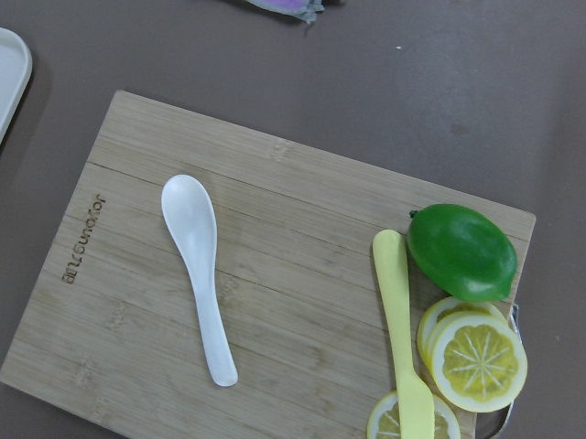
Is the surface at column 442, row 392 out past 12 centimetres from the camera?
Yep.
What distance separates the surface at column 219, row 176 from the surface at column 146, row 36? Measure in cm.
About 14.8 centimetres.
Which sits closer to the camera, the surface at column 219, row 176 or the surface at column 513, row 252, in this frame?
The surface at column 513, row 252.
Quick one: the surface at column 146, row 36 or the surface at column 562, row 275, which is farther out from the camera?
The surface at column 146, row 36.
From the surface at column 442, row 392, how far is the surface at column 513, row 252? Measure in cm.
About 9.7 centimetres.
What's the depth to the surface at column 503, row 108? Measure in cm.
About 32.2 centimetres.
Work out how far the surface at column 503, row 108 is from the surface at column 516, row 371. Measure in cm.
About 19.0 centimetres.
